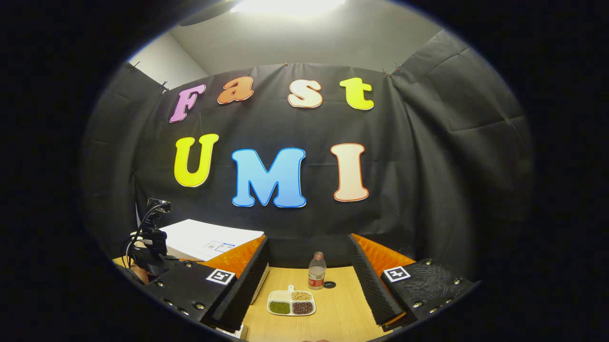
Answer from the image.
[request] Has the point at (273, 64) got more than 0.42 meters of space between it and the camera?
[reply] Yes.
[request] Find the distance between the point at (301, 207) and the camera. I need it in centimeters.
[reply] Approx. 66.7 centimeters.
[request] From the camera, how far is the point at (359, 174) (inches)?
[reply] Approx. 26.8 inches.
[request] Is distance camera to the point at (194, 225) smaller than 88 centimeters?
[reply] Yes.
